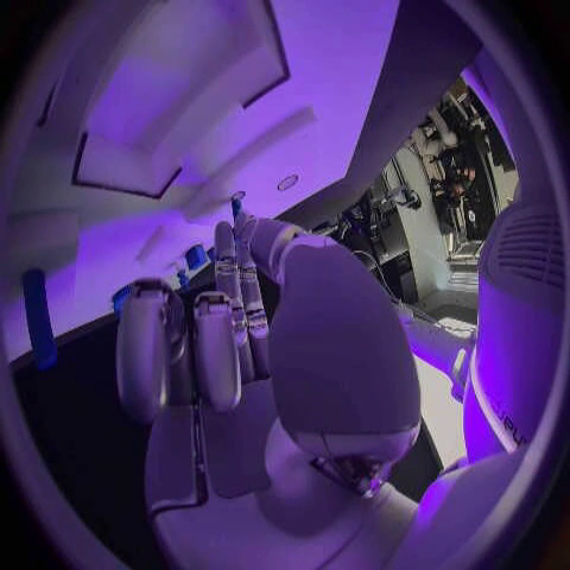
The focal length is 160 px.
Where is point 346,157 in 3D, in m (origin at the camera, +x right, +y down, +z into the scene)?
(0.076, -0.119, 0.155)

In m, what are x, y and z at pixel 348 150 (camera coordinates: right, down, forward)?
(0.074, -0.117, 0.140)

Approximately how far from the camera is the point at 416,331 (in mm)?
376

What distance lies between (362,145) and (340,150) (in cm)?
3.7

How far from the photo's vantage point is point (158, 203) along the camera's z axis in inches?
3.14

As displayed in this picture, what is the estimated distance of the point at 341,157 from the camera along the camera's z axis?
0.15 metres

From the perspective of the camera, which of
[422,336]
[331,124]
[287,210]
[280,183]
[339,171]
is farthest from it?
[422,336]

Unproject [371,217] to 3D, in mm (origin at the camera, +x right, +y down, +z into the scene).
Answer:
(352, -208, 543)

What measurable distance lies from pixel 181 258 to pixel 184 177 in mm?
121

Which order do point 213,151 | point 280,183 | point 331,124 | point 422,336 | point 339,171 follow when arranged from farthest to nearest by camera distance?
point 422,336 > point 339,171 > point 280,183 > point 331,124 > point 213,151

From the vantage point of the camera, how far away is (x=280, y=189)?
151 mm

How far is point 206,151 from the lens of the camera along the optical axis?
69mm

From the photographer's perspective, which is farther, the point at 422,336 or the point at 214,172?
the point at 422,336

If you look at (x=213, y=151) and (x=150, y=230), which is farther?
(x=150, y=230)

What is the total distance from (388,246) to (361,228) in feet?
2.99

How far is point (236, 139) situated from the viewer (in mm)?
73

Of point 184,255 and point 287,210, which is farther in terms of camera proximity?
point 287,210

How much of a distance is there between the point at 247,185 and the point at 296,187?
0.08 metres

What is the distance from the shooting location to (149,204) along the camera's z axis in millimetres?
74

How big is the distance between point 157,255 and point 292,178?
0.15m

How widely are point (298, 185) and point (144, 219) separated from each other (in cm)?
15.5

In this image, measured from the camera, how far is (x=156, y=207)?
0.08m

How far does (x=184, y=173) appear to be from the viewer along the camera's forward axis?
0.07 meters
